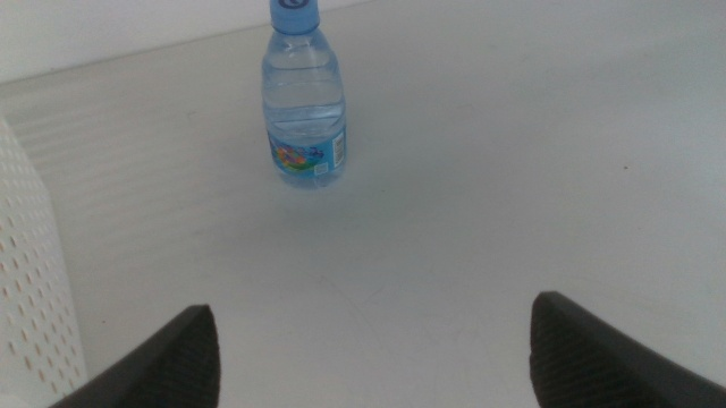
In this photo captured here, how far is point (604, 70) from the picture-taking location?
560mm

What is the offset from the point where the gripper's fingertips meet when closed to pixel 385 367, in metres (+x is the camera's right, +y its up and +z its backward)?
(0.011, -0.079, -0.226)

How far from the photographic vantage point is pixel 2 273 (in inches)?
10.12

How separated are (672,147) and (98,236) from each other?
50.9 cm

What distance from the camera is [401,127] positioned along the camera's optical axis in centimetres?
50.3

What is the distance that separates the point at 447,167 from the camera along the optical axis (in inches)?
18.35

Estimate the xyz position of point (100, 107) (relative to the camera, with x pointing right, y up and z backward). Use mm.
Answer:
(-263, 97, -518)

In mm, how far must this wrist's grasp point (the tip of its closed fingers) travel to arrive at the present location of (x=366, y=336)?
248

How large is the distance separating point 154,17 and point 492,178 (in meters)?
0.387

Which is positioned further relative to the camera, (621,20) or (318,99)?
(621,20)

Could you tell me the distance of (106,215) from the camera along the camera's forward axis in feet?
1.405

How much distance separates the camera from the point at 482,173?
1.510 feet

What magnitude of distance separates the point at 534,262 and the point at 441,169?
4.66 inches

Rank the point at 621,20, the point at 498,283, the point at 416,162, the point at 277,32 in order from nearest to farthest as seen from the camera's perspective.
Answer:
the point at 277,32 < the point at 498,283 < the point at 416,162 < the point at 621,20

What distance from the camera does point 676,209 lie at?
43.0 centimetres

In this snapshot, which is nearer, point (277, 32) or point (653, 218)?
point (277, 32)

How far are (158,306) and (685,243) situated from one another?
406 millimetres

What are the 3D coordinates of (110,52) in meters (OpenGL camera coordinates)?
(-0.271, 0.163, -0.556)

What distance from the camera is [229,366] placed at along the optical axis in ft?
1.129

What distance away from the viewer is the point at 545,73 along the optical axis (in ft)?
1.837

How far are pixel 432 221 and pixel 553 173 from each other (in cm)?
12.4

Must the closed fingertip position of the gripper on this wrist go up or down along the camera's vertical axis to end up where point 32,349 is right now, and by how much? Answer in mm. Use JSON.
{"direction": "down", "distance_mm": 44}

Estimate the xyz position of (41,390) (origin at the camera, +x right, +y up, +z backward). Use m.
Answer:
(-0.160, -0.093, -0.257)

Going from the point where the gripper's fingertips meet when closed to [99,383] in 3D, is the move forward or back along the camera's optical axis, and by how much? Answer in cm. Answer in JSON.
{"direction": "back", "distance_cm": 3.6}

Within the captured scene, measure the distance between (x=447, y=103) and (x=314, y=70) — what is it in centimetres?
20.7

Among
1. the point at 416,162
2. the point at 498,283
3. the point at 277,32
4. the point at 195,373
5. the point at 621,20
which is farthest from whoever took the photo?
the point at 621,20

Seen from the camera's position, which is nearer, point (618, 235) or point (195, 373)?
point (195, 373)
